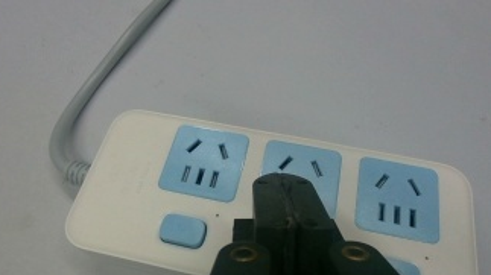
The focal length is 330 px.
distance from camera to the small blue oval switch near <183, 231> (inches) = 5.2
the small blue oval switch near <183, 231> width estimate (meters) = 0.012
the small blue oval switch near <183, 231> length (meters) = 0.017
